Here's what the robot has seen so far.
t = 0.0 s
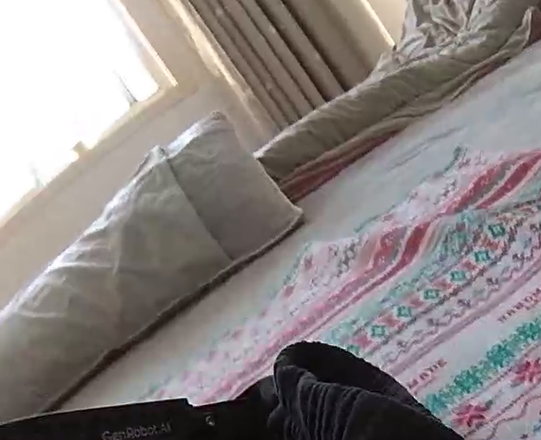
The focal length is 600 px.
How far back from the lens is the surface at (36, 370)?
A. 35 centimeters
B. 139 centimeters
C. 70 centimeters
C. 70 centimeters

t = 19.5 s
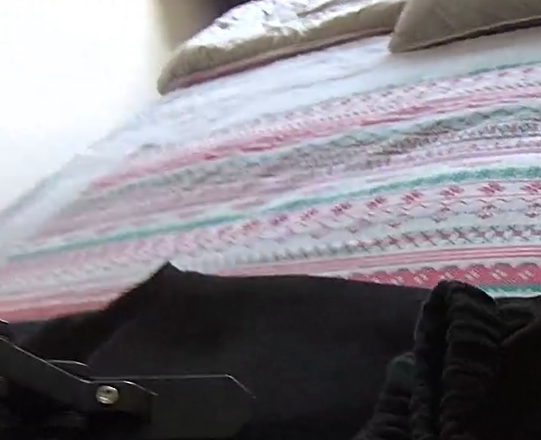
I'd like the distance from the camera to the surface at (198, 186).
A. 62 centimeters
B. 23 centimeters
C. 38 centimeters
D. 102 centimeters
A. 62 centimeters

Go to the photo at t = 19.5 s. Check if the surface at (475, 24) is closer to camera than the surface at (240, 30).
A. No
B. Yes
B. Yes

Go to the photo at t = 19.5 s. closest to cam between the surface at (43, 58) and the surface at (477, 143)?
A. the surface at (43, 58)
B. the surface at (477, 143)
B. the surface at (477, 143)

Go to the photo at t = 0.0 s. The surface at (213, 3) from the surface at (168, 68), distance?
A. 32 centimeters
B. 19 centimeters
A. 32 centimeters

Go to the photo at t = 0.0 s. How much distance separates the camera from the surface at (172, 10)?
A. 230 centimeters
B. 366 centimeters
A. 230 centimeters

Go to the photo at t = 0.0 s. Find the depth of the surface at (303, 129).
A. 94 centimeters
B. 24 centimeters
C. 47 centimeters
A. 94 centimeters

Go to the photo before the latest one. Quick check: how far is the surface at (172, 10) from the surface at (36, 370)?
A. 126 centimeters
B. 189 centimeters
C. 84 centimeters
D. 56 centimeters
B. 189 centimeters

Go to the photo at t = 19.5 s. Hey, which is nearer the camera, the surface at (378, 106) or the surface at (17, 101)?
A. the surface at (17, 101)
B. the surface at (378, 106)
B. the surface at (378, 106)

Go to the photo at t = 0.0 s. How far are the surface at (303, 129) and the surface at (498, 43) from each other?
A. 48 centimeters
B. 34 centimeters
B. 34 centimeters

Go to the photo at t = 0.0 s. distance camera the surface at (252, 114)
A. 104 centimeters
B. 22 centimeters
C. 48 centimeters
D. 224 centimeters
D. 224 centimeters

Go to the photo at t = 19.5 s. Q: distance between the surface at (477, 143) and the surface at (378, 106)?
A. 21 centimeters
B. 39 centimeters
A. 21 centimeters

